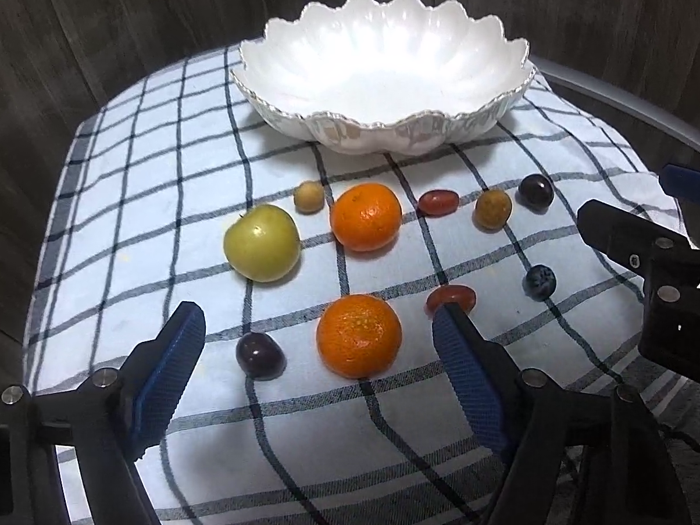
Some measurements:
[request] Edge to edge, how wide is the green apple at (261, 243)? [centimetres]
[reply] Something like 4.7 centimetres.
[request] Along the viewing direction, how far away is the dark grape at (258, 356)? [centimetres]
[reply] It's about 17.8 centimetres away.
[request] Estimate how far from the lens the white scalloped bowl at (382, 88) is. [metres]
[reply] The depth is 0.353 metres.
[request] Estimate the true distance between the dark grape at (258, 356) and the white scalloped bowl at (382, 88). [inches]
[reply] 11.3 inches
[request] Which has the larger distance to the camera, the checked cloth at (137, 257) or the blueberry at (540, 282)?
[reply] The checked cloth sits farther back.
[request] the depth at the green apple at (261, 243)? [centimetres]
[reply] Depth: 20.6 centimetres.
